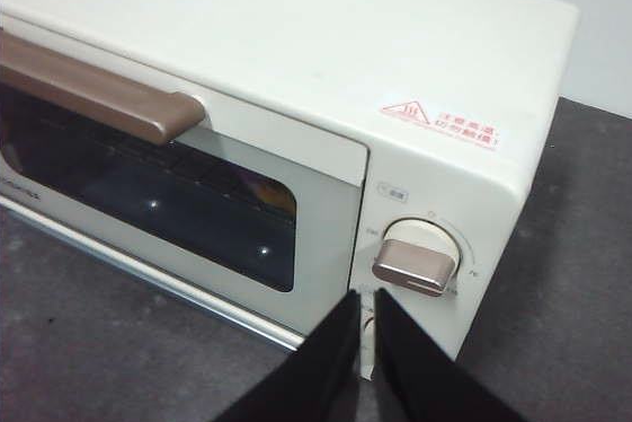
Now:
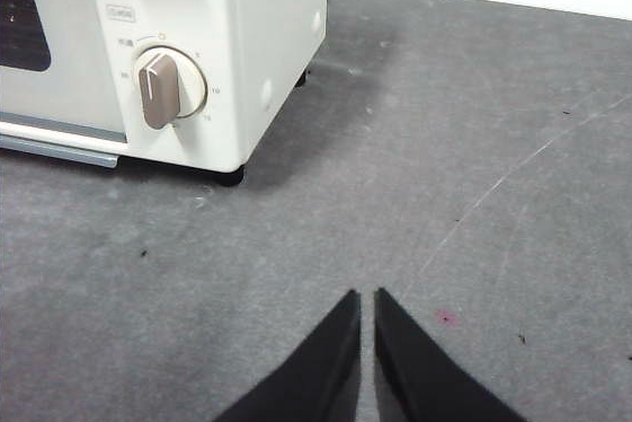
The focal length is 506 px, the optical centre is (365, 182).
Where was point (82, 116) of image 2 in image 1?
[303, 324]
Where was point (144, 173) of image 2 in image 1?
hidden
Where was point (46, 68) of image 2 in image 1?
[287, 291]
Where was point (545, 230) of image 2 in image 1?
out of view
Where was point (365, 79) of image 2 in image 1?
[535, 244]
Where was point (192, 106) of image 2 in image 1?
hidden
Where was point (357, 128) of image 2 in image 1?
[529, 319]
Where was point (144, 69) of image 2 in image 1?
hidden
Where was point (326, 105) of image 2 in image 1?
[497, 280]
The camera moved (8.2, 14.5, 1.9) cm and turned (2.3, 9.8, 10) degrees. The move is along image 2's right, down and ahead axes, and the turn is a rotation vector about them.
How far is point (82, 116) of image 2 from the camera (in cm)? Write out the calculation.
In image 1: (303, 324)
Lens distortion: small
Without the rotation = (303, 324) rotated by (-2.3, -9.8, -10) degrees = (241, 368)
Disparity in y = 368 - 116 = 252 px
Pixels from centre = 368 - 182 = 186 px
Depth = (focal length × move down - pixels from centre × move ahead) / disparity = (506 × 14.5 - 186 × 1.9) / 252 = (7337 - 353.4) / 252 = 6983.6 / 252 = 27.7 cm
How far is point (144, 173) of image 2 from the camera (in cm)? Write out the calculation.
In image 1: hidden, so can't triangulate
Depth by eye ≈ 31.8 cm
